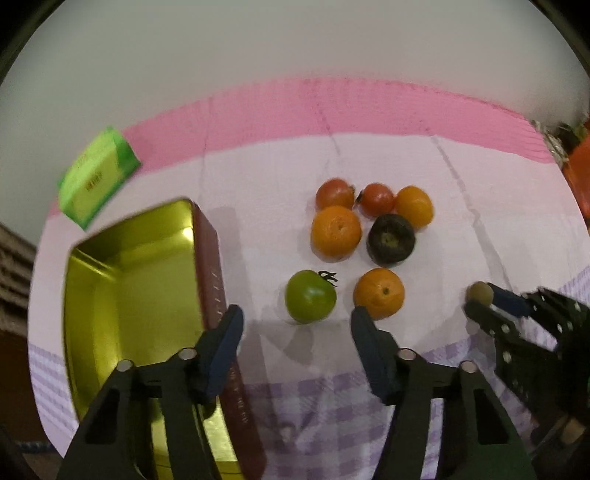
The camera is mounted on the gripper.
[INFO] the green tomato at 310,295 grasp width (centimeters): 4
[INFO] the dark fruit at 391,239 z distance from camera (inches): 7
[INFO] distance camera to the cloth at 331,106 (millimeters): 267
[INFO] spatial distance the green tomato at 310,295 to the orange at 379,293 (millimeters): 51
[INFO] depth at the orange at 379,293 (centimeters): 16
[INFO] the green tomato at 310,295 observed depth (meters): 0.15
